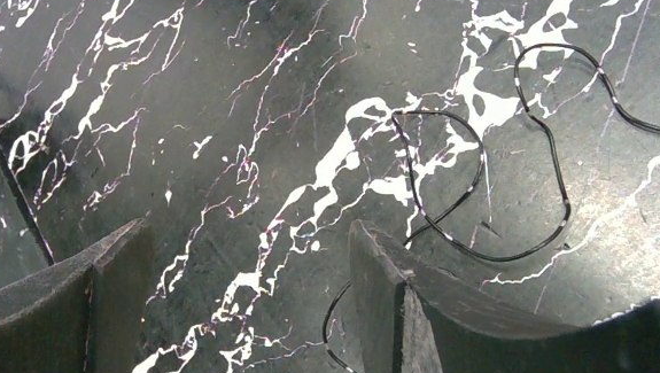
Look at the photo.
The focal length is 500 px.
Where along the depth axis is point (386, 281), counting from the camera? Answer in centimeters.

Approximately 10.4 centimeters

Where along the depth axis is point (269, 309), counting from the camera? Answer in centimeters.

Approximately 23.9 centimeters

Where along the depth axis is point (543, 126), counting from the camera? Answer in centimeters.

Approximately 20.3 centimeters

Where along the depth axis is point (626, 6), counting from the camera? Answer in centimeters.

Approximately 19.9 centimeters

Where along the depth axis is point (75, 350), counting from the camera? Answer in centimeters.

Approximately 8.7 centimeters

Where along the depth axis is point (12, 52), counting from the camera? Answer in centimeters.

Approximately 37.7 centimeters

